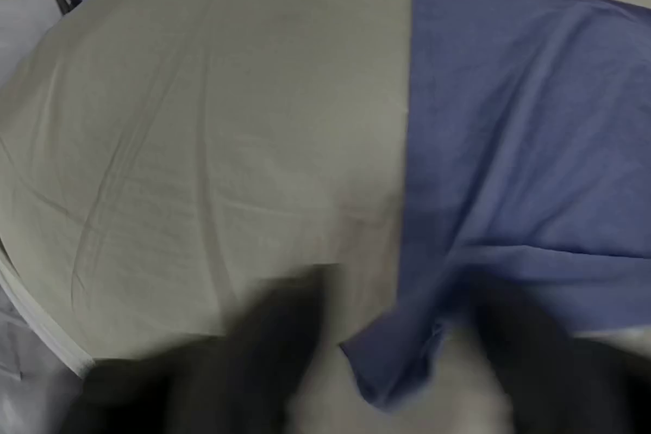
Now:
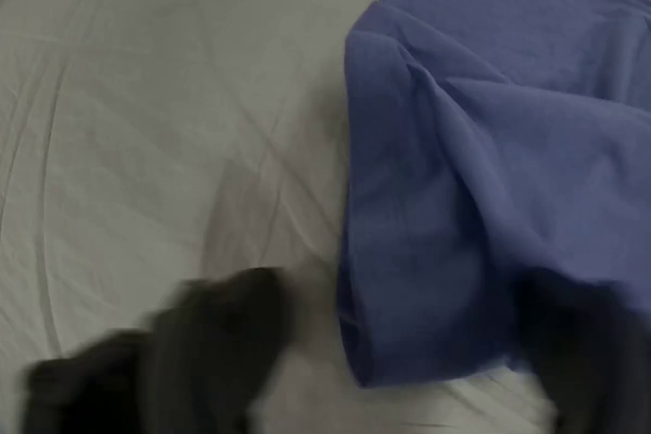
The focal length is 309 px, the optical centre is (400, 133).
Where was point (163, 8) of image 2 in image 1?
[283, 8]
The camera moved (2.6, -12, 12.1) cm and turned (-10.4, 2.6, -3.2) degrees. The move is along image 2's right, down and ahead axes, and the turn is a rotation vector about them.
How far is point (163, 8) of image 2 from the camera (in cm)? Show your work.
Match in image 1: (283, 8)
Lens distortion: too large to triangulate
Depth by eye: about 16.1 cm
